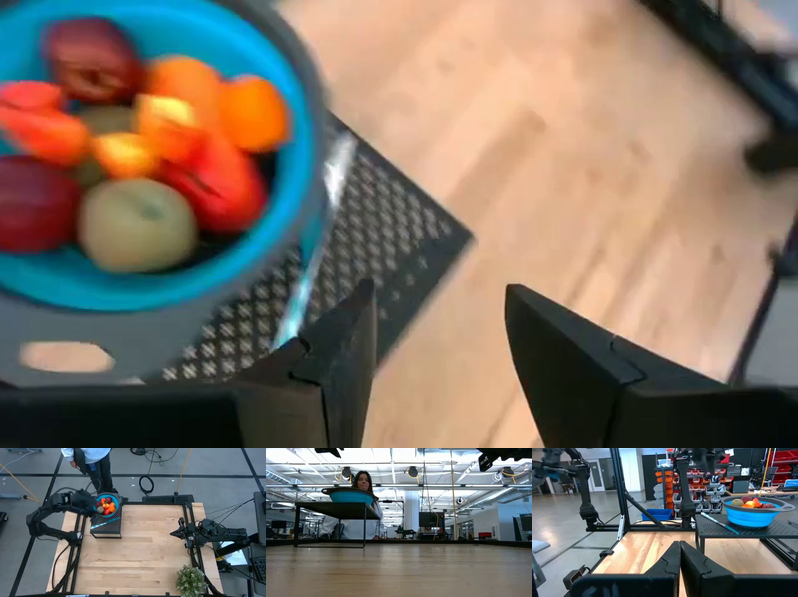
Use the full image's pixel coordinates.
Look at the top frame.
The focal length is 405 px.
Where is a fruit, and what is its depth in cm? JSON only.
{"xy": [137, 224], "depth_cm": 18.1}
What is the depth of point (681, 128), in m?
0.575
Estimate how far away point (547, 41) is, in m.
0.550
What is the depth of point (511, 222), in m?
0.477
